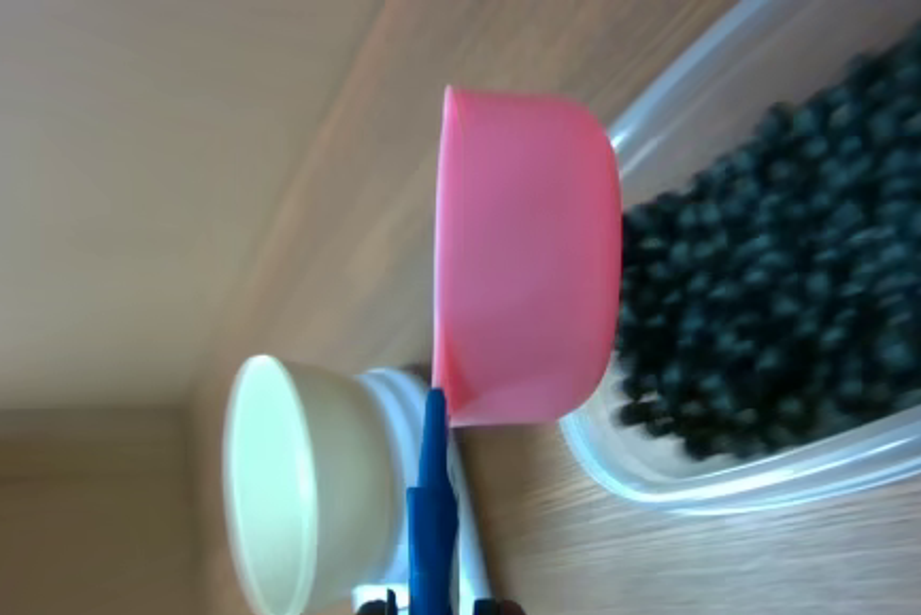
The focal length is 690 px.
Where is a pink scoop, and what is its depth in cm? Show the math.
Location: (526, 211)
Endpoints: (527, 96), (527, 422)
Apparent span = 422 - 96 = 326 px
Physical span ≈ 6.4 cm
Depth = focal length × physical span / apparent span = 690 × 6.4 / 326 = 13.5 cm
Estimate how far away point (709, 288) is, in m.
0.221
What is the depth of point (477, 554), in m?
0.399
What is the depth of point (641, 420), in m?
0.230
